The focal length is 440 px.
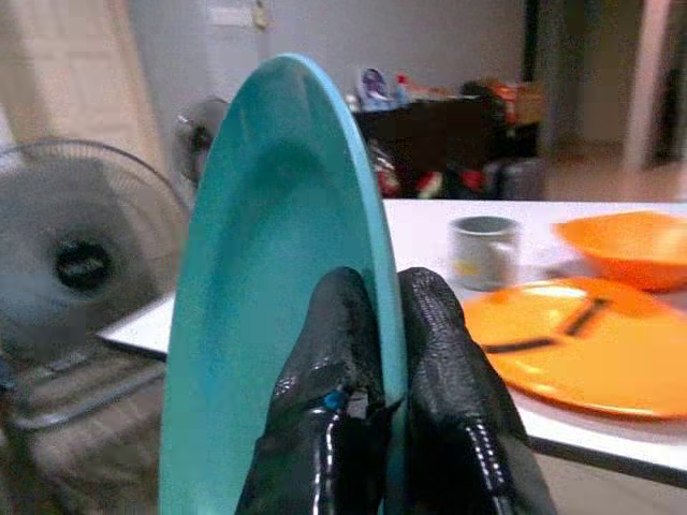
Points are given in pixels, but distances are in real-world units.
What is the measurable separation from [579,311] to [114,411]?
80.6cm

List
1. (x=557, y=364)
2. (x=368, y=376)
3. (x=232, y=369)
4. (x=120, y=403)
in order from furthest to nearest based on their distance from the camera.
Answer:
1. (x=120, y=403)
2. (x=557, y=364)
3. (x=232, y=369)
4. (x=368, y=376)

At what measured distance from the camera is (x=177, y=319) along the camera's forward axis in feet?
0.700

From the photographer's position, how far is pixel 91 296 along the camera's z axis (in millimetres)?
874

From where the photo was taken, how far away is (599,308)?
476 millimetres

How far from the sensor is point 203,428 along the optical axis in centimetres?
19.9

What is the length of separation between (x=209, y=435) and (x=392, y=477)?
15.8 cm

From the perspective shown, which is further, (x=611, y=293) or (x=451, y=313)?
(x=611, y=293)

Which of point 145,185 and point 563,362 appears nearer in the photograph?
point 563,362

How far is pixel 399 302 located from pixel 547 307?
476 mm

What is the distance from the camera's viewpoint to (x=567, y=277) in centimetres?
56.8

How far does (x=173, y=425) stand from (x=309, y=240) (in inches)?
5.00

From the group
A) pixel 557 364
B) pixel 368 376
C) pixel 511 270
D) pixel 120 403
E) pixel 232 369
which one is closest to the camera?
pixel 368 376

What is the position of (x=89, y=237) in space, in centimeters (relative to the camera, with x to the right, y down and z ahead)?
(-50.7, -3.3, 86.5)

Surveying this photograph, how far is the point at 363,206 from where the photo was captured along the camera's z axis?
82mm

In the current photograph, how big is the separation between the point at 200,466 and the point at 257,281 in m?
0.089

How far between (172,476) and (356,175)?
0.593ft

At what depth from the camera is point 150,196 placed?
3.123 feet

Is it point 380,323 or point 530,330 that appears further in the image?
point 530,330

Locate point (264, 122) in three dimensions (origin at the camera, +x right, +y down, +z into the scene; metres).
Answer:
(-0.027, -0.045, 0.149)

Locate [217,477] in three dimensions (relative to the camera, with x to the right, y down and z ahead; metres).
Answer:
(-0.054, 0.096, 0.186)

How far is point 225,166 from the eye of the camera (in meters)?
0.181

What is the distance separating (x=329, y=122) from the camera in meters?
0.105
